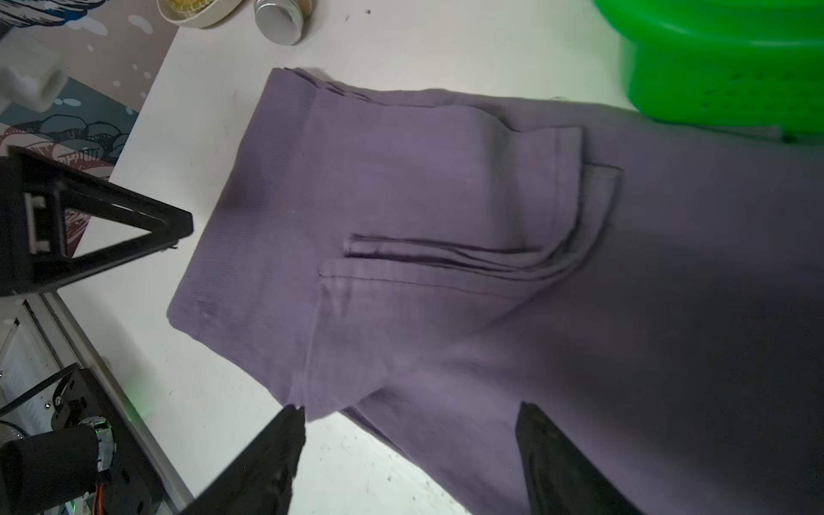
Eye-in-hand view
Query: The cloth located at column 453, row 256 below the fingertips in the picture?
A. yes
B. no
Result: B
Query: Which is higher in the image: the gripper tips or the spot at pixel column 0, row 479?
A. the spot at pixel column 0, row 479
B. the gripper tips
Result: B
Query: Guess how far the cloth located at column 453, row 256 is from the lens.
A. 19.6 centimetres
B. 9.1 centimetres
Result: A
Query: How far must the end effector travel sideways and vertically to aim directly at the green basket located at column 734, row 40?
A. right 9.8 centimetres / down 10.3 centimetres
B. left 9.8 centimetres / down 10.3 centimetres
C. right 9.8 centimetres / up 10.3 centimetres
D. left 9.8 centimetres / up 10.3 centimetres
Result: C
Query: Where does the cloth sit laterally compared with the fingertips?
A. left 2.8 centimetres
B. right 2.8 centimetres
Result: B
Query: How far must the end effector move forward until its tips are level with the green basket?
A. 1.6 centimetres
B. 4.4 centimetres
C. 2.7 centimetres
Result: B
